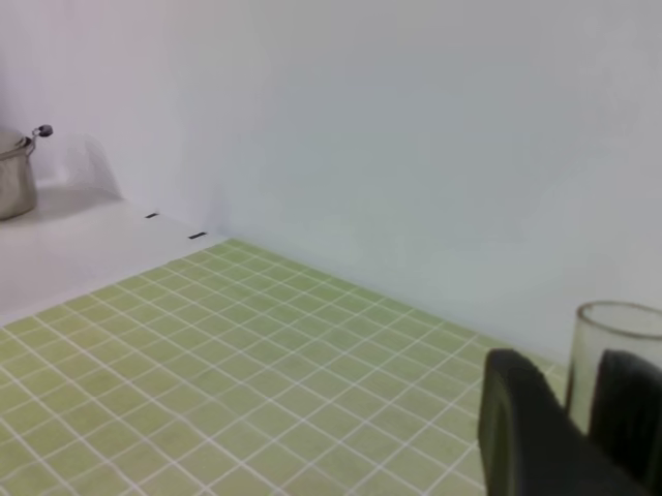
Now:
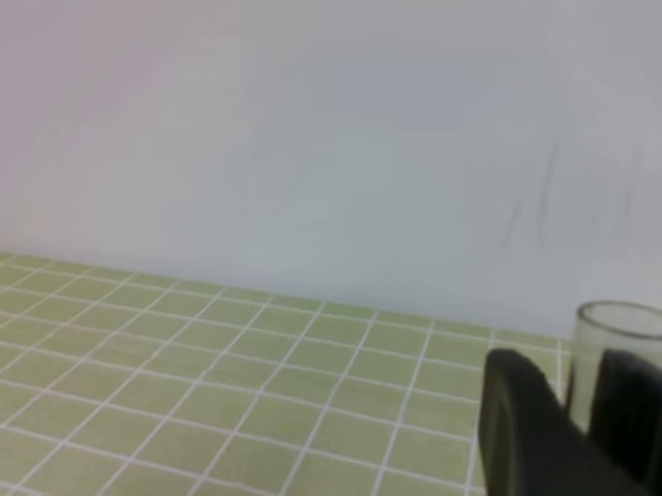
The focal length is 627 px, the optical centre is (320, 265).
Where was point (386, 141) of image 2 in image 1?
out of view
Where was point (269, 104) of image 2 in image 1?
[631, 232]
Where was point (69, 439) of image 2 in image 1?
[453, 467]
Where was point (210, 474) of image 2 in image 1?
out of view
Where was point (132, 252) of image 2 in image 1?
[478, 316]
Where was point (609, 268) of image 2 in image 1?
out of view
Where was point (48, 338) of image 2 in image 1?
[422, 379]
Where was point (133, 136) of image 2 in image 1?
[502, 233]
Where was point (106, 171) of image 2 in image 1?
[472, 253]
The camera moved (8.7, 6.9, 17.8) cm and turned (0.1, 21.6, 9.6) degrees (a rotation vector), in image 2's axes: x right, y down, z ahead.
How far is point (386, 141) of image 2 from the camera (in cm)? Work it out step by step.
In image 1: out of view, so can't triangulate
Depth ≈ 48.9 cm
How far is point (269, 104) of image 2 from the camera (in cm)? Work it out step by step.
In image 1: (631, 232)
Lens distortion: small
Without the rotation = (631, 232) rotated by (-0.1, -21.6, -9.6) degrees = (365, 209)
Shift in y = 209 - 104 = 105 px
Pixels from centre = 209 - 265 = -56 px
Depth = (focal length * move down - pixels from centre * move ahead) / shift = (627 * 6.9 - (-56) * 17.8) / 105 = (4326.3 - (-996.8)) / 105 = 5323.1 / 105 = 50.7 cm
